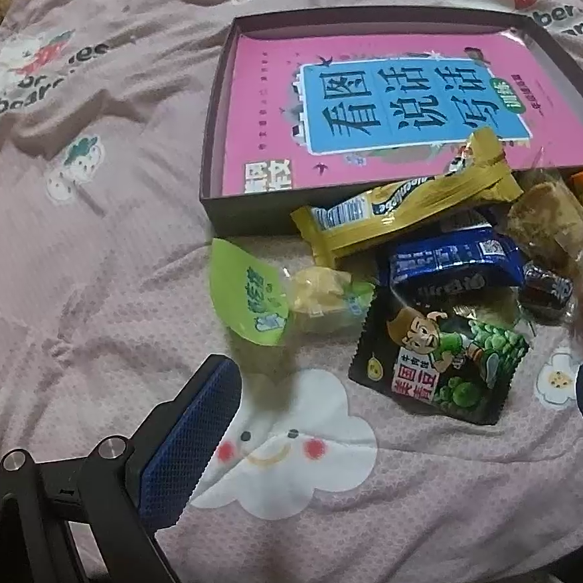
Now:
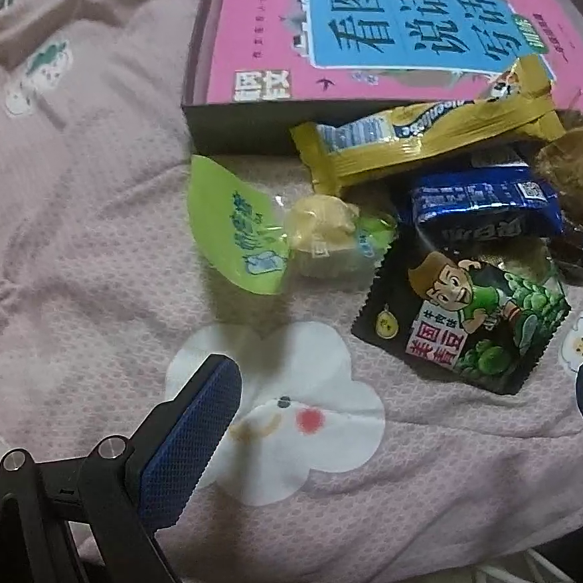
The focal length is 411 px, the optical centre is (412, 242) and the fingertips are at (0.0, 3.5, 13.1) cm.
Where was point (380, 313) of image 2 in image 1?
[369, 360]
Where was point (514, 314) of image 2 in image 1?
[477, 354]
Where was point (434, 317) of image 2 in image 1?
[410, 360]
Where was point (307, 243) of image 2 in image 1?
[305, 306]
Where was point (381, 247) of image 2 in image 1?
[366, 306]
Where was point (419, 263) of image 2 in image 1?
[394, 317]
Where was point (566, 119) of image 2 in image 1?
[525, 178]
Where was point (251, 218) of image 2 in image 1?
[263, 288]
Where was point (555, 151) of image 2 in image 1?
[522, 208]
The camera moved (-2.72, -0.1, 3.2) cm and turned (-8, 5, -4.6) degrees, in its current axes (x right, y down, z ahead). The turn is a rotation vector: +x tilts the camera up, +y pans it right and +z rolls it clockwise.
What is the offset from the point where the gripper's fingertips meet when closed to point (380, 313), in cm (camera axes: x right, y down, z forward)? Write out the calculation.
Match in image 1: (369, 360)
Lens distortion: small
With the camera's turn undone = (369, 360) rotated by (8, -5, 4.6) degrees = (327, 296)
Shift in x = 327 - 380 = -53 px
Pixels from centre = 327 - 412 = -85 px
Depth = (focal length * move right - pixels from centre * move ahead) / shift = (411 * (-2.72) - (-85) * 3.2) / (-53) = (-1117.92 - (-272)) / (-53) = -845.92 / (-53) = 16.0 cm
Right of the camera = (x - centre x) * depth / focal length = (380 - 412) * 16.0 / 411 = -1.2 cm
Down from the camera = (y - centre y) * depth / focal length = (313 - 242) * 16.0 / 411 = 2.8 cm
Offset = (right, down, depth) - fingertips = (-1.2, 2.8, 16.0) - (0.0, 3.5, 13.1) = (-1.2, -0.7, 2.9) cm
Would the fingertips close on that exact spot? no
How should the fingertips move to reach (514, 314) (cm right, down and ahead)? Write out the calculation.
Match in image 1: (477, 354)
Lens distortion: small
With the camera's turn undone = (477, 354) rotated by (8, -5, 4.6) degrees = (433, 297)
Shift in x = 433 - 514 = -81 px
Pixels from centre = 433 - 412 = 21 px
Depth = (focal length * move right - pixels from centre * move ahead) / shift = (411 * (-2.72) - 21 * 3.2) / (-81) = (-1117.92 - 67.2) / (-81) = -1185.12 / (-81) = 14.6 cm
Right of the camera = (x - centre x) * depth / focal length = (514 - 412) * 14.6 / 411 = 3.6 cm
Down from the camera = (y - centre y) * depth / focal length = (314 - 242) * 14.6 / 411 = 2.6 cm
Offset = (right, down, depth) - fingertips = (3.6, 2.6, 14.6) - (0.0, 3.5, 13.1) = (3.6, -0.9, 1.5) cm
Would the fingertips close on that exact spot? no
